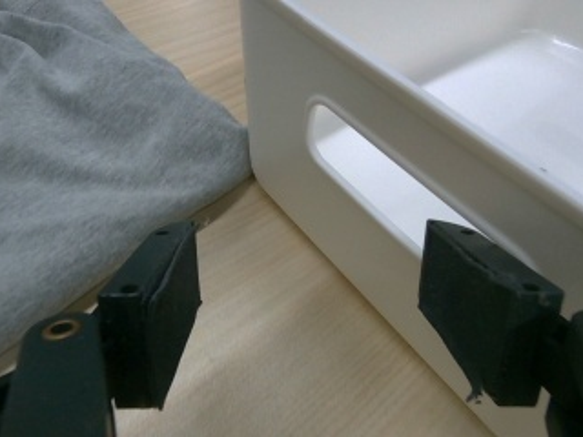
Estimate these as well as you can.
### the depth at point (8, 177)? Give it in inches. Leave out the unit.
6.6

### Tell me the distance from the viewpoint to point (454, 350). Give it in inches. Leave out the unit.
3.3

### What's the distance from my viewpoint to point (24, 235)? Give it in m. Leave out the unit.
0.145

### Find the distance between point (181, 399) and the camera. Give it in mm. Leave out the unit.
131

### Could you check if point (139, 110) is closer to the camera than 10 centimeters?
no

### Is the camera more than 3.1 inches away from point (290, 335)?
yes

